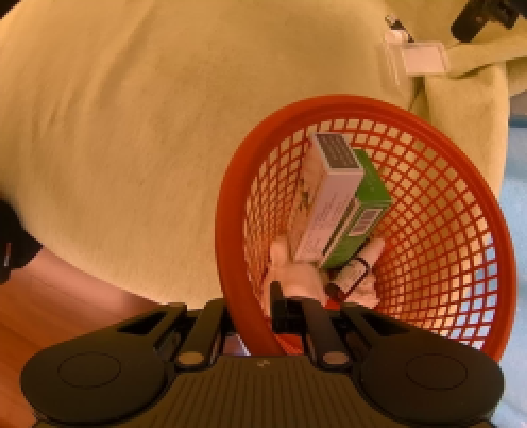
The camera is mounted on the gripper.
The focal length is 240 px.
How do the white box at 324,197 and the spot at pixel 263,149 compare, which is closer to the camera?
spot at pixel 263,149
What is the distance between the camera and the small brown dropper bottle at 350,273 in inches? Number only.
7.8
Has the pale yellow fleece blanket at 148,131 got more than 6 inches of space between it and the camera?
Yep
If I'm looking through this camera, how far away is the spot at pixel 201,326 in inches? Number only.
2.9
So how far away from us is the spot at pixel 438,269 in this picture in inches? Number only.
6.8
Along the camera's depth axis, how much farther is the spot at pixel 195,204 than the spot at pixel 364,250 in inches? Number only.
2.5
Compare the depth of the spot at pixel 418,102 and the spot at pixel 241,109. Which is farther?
spot at pixel 418,102
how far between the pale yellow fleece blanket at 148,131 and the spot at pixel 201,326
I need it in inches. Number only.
9.1
